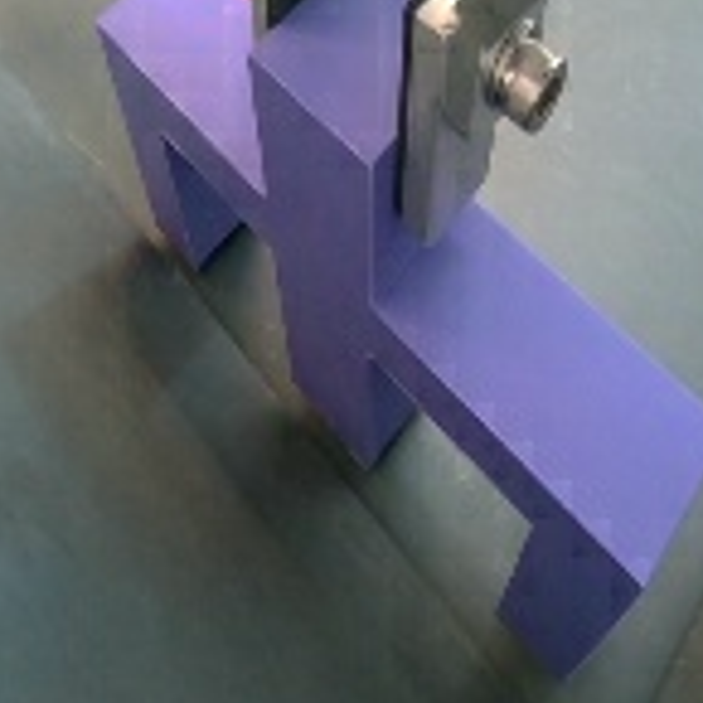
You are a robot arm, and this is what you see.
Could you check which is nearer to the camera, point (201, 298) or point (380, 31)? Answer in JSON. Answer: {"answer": "point (380, 31)"}
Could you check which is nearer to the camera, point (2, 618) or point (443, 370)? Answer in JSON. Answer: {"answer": "point (2, 618)"}
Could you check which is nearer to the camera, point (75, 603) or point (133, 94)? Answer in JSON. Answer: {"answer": "point (75, 603)"}
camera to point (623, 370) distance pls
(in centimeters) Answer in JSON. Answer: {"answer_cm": 15.1}
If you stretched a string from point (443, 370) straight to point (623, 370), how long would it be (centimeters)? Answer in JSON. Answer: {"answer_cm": 3.5}
